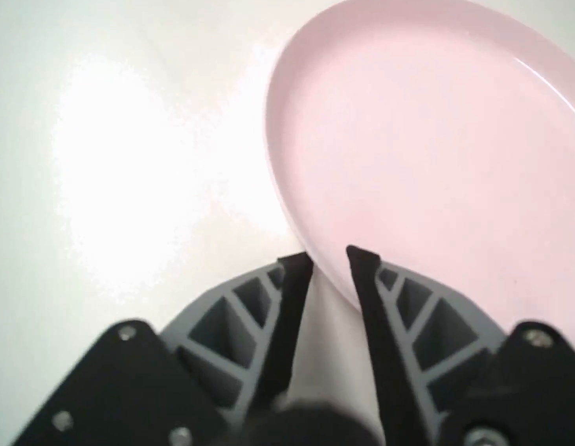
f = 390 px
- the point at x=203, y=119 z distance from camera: 15.8 cm
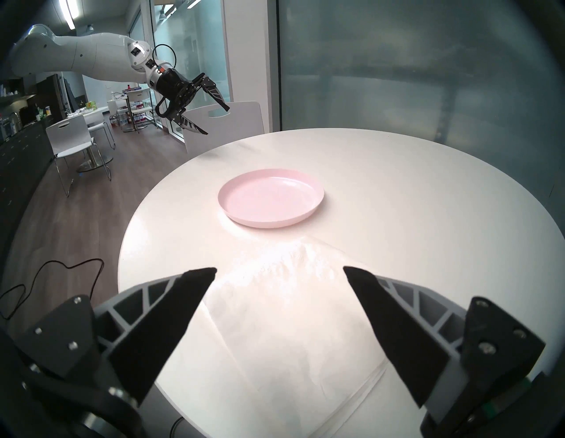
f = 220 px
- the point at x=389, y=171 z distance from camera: 47.4 cm
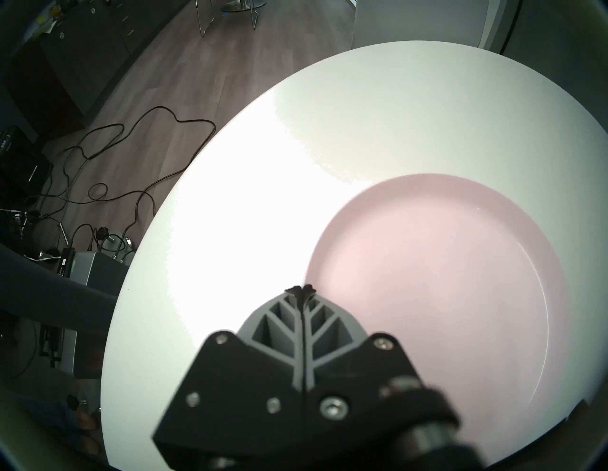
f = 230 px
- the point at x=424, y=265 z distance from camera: 15.0 cm
